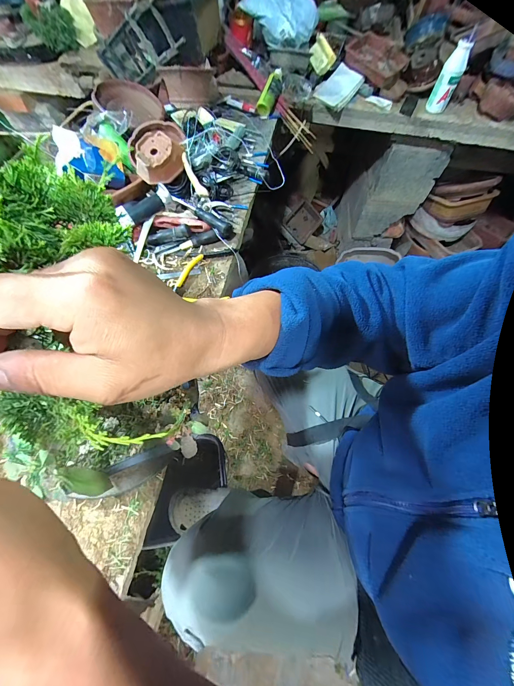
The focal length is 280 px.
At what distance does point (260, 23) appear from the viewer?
2.534ft

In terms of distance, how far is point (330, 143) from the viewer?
4.119 ft

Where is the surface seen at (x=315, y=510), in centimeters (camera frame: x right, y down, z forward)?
(9.3, 26.3, 44.6)

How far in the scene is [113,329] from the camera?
137 mm

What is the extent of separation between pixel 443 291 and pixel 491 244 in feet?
4.138

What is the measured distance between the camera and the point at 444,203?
0.991m

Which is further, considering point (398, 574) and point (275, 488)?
point (275, 488)

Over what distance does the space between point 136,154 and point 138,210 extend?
149 mm

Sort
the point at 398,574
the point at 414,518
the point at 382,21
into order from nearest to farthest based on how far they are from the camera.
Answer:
the point at 398,574 < the point at 414,518 < the point at 382,21

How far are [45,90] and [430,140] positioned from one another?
1.232 metres

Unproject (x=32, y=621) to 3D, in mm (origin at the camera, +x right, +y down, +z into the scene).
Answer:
(-83, 103, 104)

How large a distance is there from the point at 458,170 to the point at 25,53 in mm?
1538

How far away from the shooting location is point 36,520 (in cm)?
11.1

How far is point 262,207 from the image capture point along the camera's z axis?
1191mm

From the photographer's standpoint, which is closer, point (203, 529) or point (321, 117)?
point (203, 529)

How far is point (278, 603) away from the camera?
0.315 meters

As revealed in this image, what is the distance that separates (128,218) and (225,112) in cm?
49.0

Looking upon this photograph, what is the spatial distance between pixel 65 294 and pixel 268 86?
2.955ft

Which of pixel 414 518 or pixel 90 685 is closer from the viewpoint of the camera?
pixel 90 685

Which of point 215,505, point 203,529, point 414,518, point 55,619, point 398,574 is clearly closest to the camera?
point 55,619

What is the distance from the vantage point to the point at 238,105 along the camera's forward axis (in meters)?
0.769

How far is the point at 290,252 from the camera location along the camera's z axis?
1299mm

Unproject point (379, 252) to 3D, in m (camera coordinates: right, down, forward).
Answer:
(0.484, -0.358, 1.117)
